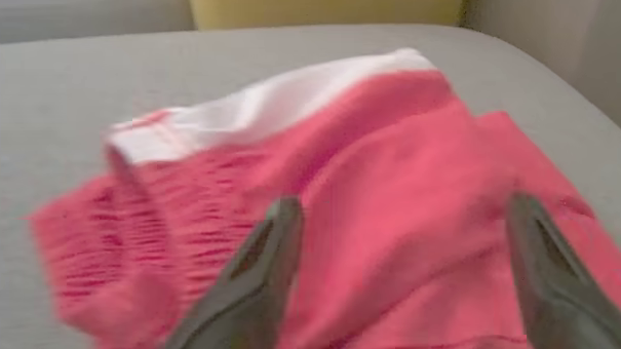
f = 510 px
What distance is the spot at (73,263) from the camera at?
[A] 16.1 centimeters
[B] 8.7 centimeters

A

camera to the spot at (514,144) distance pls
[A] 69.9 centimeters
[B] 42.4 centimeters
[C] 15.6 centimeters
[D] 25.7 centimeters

D

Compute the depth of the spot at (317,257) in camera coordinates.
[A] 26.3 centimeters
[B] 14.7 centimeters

B

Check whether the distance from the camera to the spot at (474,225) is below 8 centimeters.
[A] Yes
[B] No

B

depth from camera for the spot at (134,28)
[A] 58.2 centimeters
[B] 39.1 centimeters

A

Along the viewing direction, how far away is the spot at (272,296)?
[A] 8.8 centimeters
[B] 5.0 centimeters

A

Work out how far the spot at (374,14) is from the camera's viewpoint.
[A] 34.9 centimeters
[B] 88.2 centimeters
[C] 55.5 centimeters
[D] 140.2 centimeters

C

